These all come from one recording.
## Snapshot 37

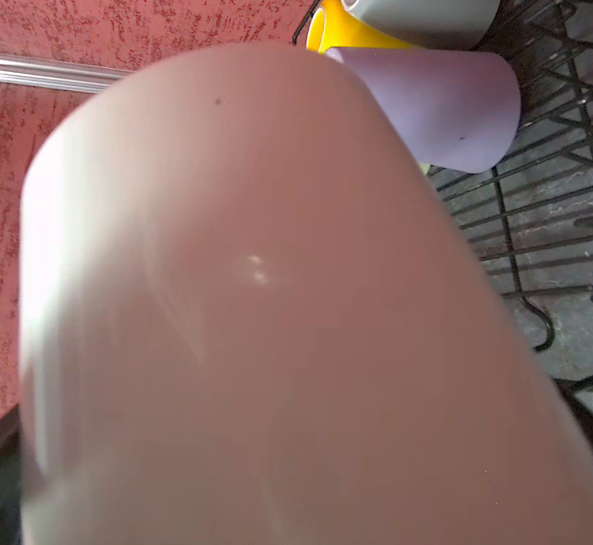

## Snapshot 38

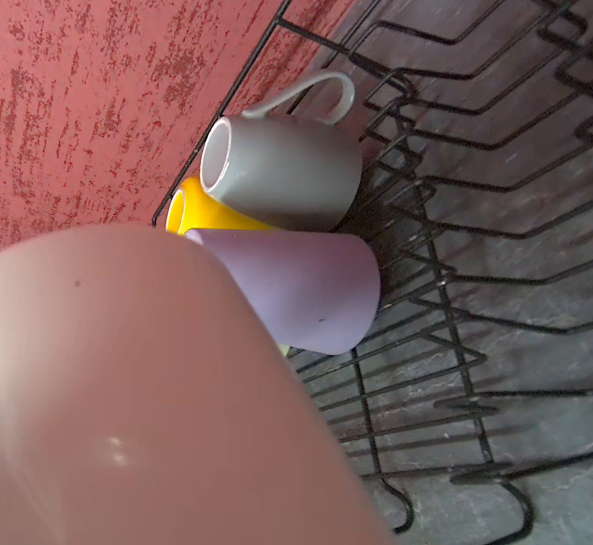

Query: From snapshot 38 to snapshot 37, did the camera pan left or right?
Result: left
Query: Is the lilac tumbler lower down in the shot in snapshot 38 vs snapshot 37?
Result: yes
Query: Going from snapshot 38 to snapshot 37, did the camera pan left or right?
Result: left
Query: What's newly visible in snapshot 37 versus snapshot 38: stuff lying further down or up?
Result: down
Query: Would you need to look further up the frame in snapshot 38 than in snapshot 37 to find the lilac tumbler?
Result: no
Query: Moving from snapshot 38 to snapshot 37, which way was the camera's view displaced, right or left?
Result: left
